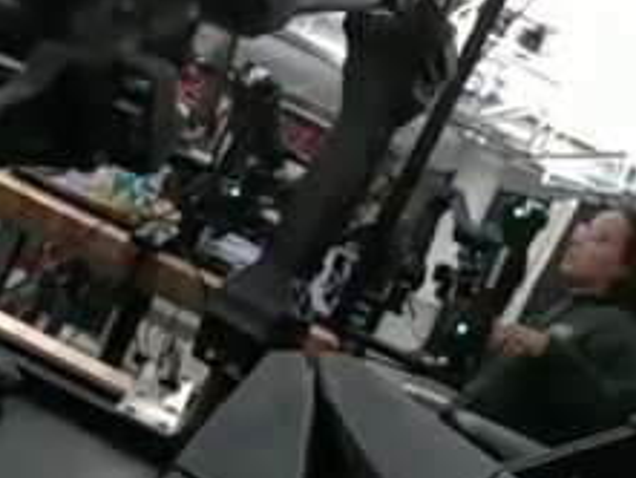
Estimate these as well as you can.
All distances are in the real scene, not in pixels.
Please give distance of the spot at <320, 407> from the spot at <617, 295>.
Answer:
about 225.0 cm
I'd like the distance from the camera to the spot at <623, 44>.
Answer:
about 504.7 cm
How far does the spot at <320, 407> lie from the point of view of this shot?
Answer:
about 9.0 cm
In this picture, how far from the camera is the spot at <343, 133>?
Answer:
about 76.2 cm
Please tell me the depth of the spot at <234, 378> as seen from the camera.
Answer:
about 75.0 cm
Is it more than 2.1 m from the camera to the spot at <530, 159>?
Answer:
yes
